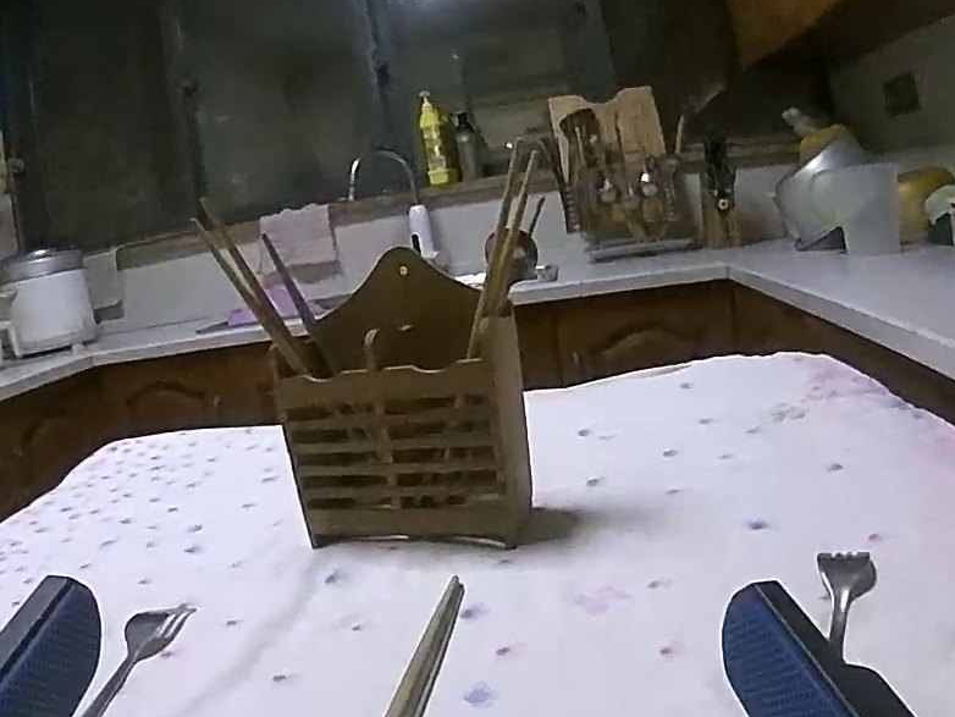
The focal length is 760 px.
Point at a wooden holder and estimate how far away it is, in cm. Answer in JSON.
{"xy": [414, 440], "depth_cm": 45.3}
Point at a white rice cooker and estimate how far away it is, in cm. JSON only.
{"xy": [40, 307], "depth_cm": 183.1}
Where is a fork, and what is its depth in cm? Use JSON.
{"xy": [849, 577], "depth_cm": 30.7}
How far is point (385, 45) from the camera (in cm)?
210.9
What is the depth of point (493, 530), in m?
0.448
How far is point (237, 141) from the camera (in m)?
2.256
